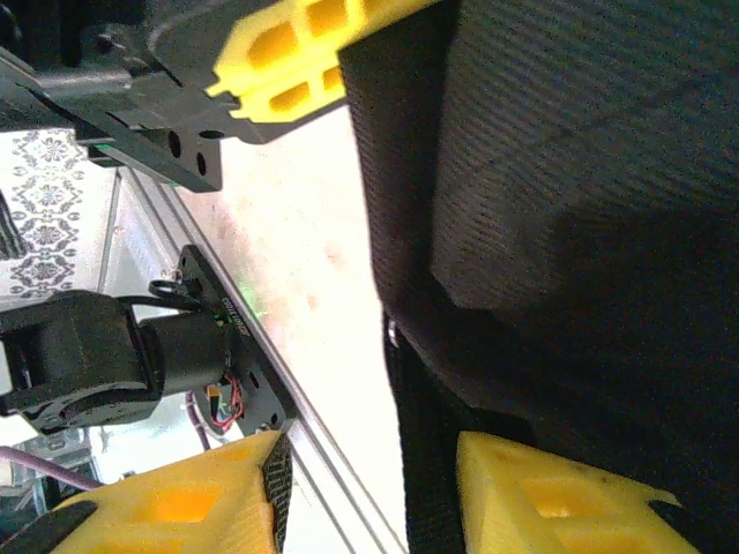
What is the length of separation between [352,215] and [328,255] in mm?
33

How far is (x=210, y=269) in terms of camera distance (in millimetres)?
398

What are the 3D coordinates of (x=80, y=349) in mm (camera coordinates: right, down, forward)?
(-180, 42, 279)

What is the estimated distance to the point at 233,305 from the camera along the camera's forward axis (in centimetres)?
37.9

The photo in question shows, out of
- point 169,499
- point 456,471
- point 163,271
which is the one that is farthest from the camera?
point 163,271

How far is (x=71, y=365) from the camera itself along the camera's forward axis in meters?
0.273

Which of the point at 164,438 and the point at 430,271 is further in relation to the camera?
the point at 164,438

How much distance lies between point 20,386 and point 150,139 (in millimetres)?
248

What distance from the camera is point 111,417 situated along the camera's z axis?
298mm

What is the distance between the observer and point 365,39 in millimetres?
81

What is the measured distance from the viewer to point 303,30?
2.91 inches

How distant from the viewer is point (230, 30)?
0.067 meters

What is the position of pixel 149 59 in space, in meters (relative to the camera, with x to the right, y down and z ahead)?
(-0.034, -0.034, 0.068)

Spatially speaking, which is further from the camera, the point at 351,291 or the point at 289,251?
the point at 289,251

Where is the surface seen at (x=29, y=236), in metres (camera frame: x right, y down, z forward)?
(-0.416, -0.056, 0.549)

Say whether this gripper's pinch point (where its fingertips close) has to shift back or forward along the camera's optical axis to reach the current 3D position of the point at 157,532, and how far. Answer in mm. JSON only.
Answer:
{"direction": "back", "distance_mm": 36}

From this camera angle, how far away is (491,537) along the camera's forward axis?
0.226ft

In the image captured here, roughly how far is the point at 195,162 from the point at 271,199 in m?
0.217

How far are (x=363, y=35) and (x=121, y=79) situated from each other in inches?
1.61

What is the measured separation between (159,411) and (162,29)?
549 mm

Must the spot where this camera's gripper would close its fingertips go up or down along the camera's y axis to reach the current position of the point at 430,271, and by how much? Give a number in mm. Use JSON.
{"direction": "up", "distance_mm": 37}

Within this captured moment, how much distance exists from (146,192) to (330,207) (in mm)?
313

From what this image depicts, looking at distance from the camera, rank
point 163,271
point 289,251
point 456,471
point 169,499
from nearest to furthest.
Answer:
point 169,499
point 456,471
point 289,251
point 163,271

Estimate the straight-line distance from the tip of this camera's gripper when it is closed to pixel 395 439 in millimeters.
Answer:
177

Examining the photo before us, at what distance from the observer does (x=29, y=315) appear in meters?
0.280

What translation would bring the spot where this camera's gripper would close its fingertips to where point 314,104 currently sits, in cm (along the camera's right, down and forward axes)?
(-1.3, -7.5, 0.7)

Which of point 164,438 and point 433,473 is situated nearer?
point 433,473
